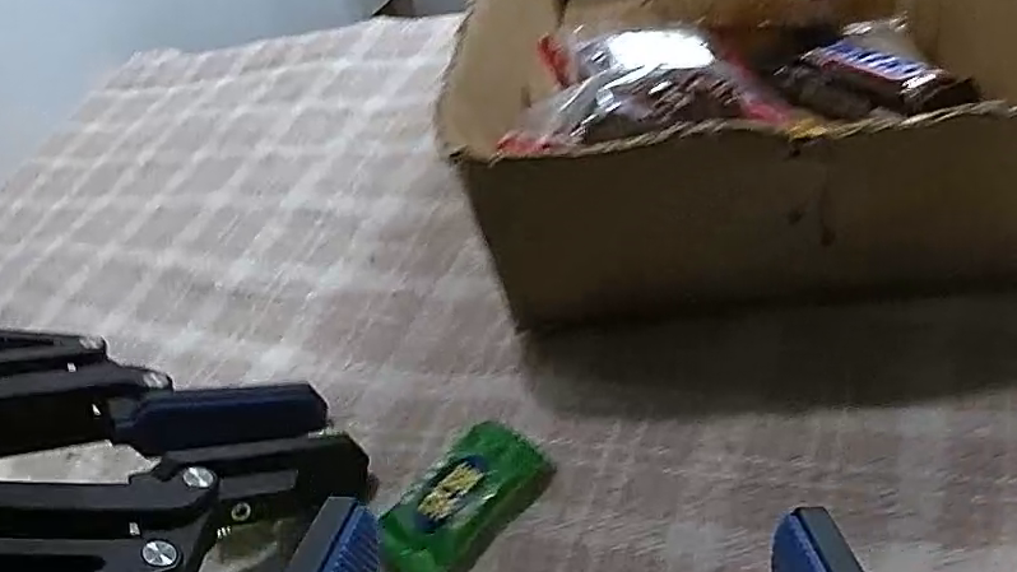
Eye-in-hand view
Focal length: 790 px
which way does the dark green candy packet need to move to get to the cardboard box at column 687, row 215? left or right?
right

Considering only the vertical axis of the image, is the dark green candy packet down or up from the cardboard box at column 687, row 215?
down

